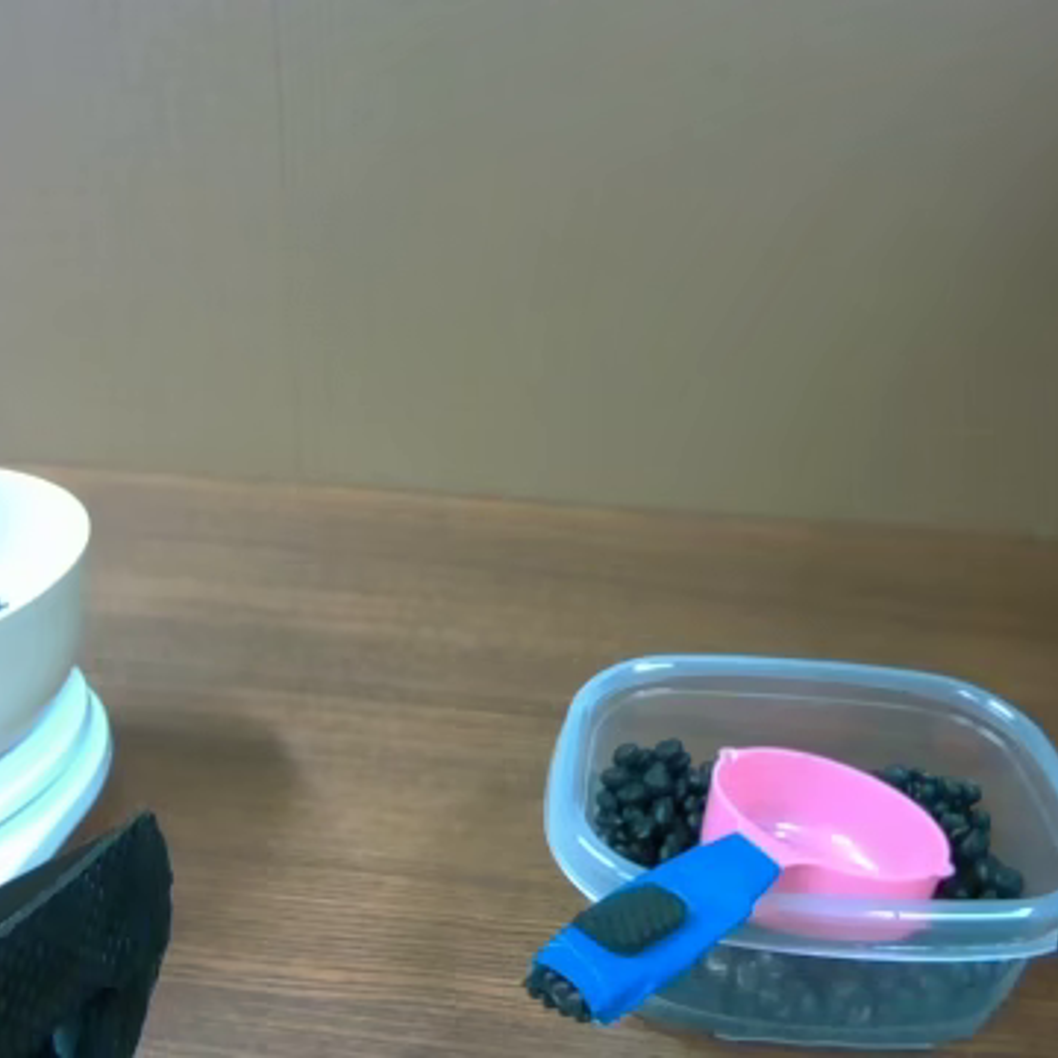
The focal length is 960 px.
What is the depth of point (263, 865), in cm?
33.8
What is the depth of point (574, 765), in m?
0.29
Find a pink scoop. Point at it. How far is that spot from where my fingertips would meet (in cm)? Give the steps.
Where the fingertips would meet: at (631, 877), depth ≈ 9.5 cm
Pink scoop: at (850, 836), depth ≈ 31.0 cm
Forward = object depth - fingertip depth = 31.0 - 9.5 = 21.5 cm
Right of the fingertips ≈ 7.1 cm
Down from the fingertips ≈ 6.6 cm
Straight-line distance = sqrt(forward^2 + right^2 + down^2) = sqrt(21.5^2 + 7.1^2 + 6.6^2) = 23.6 cm
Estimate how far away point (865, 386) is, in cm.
60.4
